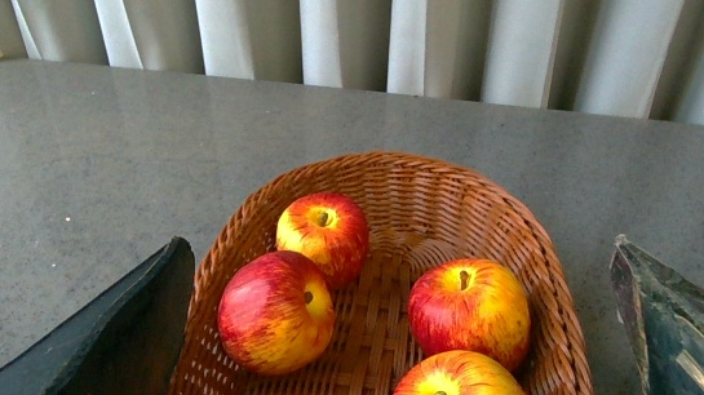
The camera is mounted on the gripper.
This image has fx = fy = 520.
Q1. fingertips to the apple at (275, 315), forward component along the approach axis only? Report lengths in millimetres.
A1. Roughly 127 mm ahead of the tips.

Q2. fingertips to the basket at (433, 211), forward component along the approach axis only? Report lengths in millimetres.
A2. Roughly 279 mm ahead of the tips.

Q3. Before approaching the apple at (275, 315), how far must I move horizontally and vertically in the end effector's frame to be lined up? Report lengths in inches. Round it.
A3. The sideways and vertical offset from the gripper's axis to the apple at (275, 315) is 2 in to the left and 6 in down.

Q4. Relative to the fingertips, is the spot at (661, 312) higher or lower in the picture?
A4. In the picture, the spot at (661, 312) appears lower than the fingertips.

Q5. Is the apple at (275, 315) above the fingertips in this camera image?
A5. No.

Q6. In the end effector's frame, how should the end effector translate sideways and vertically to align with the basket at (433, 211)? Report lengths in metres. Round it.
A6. You'd move 0.06 m to the right and 0.20 m down.

